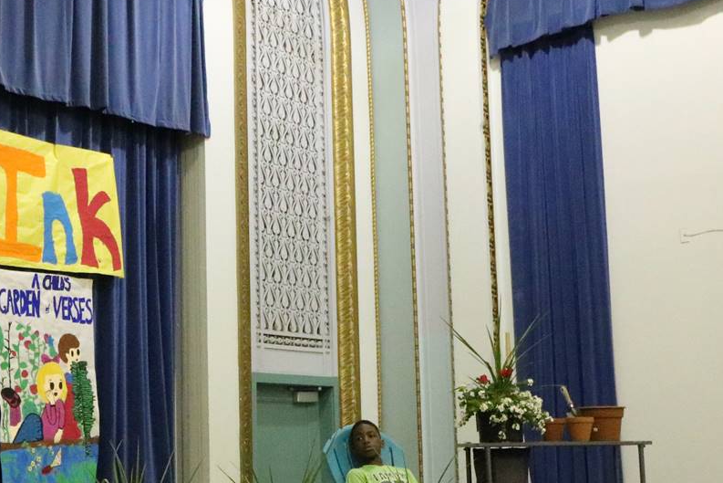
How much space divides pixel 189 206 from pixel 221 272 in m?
0.51

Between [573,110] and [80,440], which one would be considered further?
[573,110]

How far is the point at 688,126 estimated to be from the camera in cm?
917

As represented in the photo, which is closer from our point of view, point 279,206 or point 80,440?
point 80,440

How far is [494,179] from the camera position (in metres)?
9.72

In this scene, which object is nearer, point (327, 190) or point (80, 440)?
point (80, 440)

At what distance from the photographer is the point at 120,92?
26.1 ft

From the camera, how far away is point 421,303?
31.5 ft

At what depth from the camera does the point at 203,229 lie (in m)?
8.55

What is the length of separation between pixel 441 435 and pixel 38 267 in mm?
3431

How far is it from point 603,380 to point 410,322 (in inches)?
55.9

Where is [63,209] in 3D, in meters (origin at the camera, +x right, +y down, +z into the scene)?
(-1.83, -0.20, 7.62)

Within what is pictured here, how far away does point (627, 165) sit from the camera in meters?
9.34

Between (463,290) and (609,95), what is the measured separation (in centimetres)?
175

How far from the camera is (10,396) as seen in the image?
23.4 feet

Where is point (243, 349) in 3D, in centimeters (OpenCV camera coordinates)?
(-81, 74, 863)

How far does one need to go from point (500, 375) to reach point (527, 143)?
2.60 meters

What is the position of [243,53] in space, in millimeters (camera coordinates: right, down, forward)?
(-839, -1332, 8982)

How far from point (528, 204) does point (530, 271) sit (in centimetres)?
50

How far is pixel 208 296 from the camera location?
8.46 metres

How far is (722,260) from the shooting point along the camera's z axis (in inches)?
351
